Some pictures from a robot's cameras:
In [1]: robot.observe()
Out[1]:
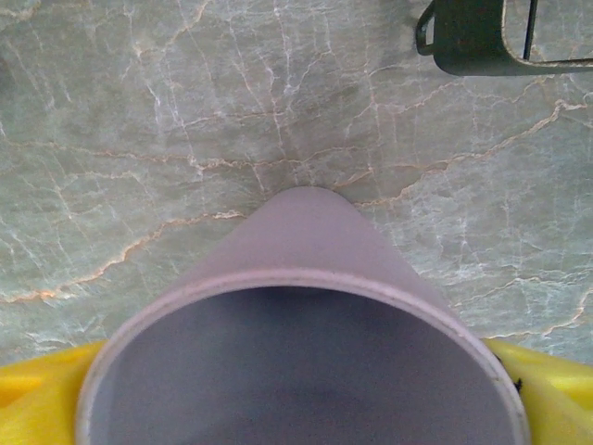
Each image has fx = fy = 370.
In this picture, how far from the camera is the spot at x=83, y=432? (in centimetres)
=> 7.0 cm
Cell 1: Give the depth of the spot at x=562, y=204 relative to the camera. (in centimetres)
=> 18.2 cm
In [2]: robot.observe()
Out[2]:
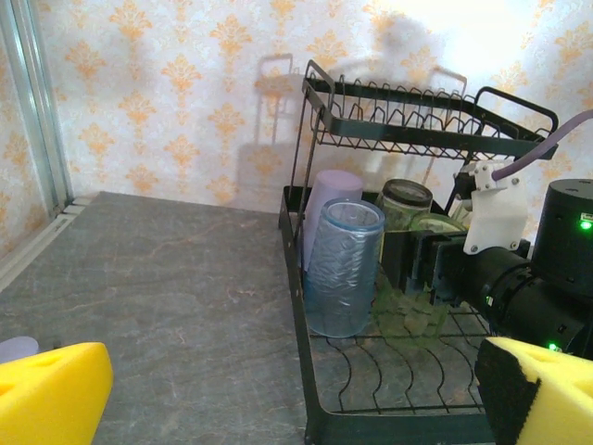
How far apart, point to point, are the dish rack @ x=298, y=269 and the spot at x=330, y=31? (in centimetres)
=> 34.5 cm
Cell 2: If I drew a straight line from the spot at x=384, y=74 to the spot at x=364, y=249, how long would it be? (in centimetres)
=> 32.7 cm
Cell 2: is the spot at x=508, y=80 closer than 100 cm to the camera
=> Yep
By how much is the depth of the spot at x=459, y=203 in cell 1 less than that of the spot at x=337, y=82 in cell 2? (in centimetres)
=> 34.9 cm
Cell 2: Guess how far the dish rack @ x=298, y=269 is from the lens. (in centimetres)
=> 44.1 cm
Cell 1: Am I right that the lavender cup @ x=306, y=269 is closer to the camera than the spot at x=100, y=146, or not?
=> Yep
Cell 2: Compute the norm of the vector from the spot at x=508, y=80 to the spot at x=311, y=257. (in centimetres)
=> 42.9 cm
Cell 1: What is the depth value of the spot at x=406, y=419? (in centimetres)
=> 9.8 cm
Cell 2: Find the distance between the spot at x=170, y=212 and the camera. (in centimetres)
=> 62.7 cm
